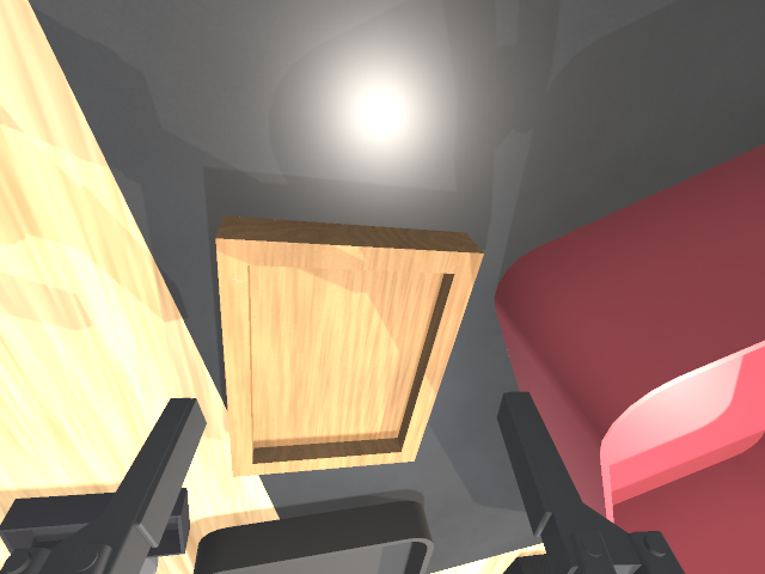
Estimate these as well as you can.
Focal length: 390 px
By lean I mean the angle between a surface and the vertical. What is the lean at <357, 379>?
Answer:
90 deg.
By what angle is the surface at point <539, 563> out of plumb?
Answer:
0 deg.
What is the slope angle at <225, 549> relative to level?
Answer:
90 deg.
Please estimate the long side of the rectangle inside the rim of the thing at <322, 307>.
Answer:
4 inches.
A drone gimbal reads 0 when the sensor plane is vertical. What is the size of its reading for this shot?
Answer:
55 deg.
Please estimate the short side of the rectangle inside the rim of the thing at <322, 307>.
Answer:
3 inches.
